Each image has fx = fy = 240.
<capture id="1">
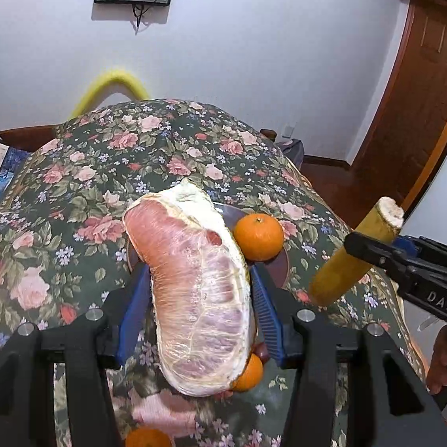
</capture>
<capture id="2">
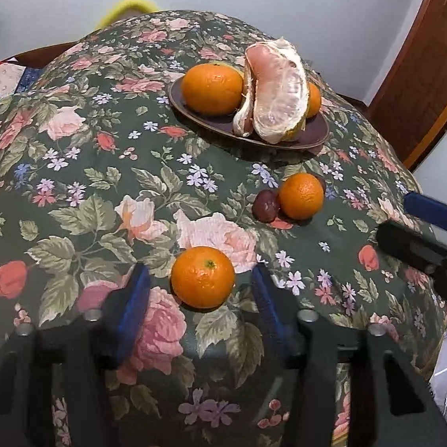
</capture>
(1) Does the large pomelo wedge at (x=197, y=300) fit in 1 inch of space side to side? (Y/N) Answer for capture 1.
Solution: N
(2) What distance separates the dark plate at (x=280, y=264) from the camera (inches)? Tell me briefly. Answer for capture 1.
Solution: Somewhere near 11.1 inches.
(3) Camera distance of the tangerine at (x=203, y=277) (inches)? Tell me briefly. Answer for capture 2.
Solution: Estimated at 4.4 inches.
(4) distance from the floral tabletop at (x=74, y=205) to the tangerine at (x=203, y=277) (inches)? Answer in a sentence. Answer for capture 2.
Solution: My estimate is 3.7 inches.
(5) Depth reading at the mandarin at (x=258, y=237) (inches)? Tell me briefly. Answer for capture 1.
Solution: Around 10.8 inches.
